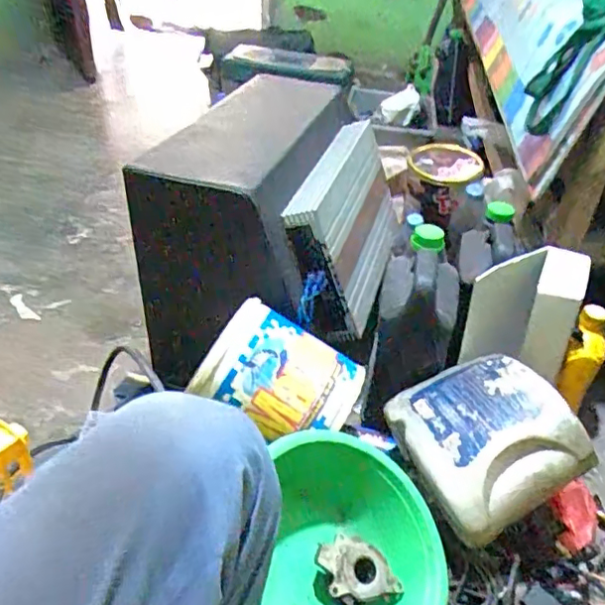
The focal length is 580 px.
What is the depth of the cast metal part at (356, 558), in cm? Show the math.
Opposite edges: (319, 546), (402, 592)
Actual size ~ 11.3 cm
Apparent size = sqrt((402 - 319)**2 + (592 - 546)**2) = 95 px
Depth = focal length * actual size / apparent size = 580 * 11.3 / 95 = 69.0 cm
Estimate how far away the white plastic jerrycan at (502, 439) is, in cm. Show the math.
Opposite edges: (445, 370), (538, 507)
Actual size ~ 22.1 cm
Apparent size = sqrt((538 - 445)**2 + (507 - 370)**2) = 166 px
Depth = focal length * actual size / apparent size = 580 * 22.1 / 166 = 77.2 cm
